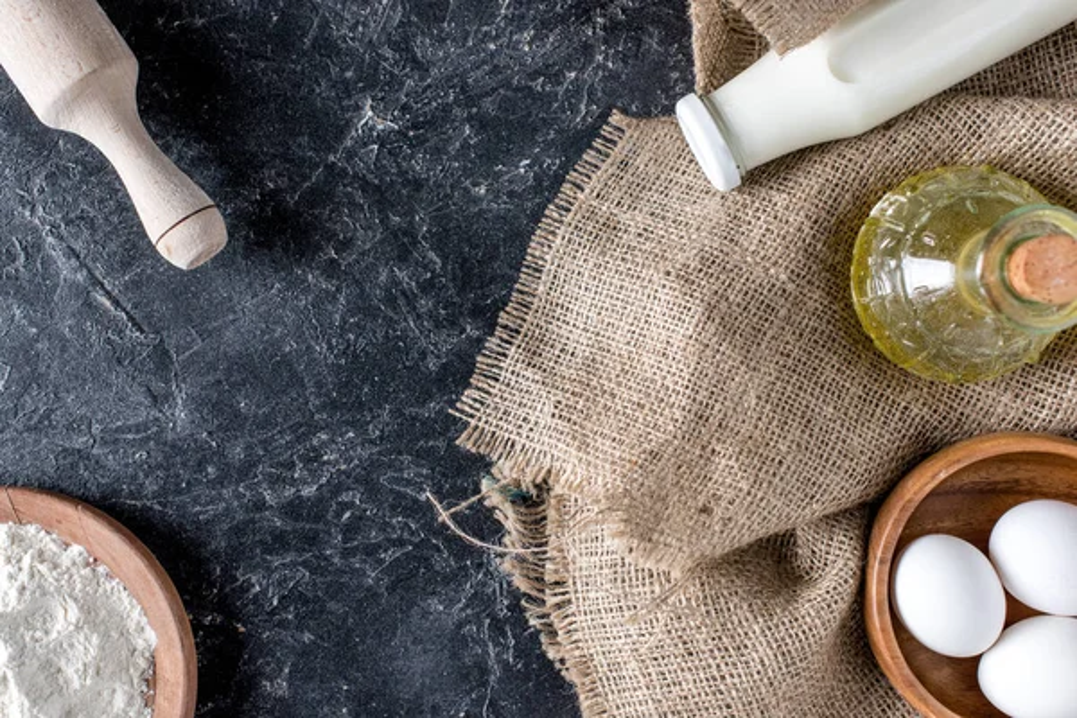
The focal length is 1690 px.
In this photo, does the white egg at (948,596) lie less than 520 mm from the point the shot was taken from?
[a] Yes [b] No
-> b
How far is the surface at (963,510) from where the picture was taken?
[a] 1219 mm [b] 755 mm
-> b
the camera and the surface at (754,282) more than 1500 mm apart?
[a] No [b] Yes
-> a
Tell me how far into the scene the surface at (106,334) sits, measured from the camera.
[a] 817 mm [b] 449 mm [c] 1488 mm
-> a
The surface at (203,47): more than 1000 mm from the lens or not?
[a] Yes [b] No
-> b
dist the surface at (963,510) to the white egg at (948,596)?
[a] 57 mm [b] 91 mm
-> a
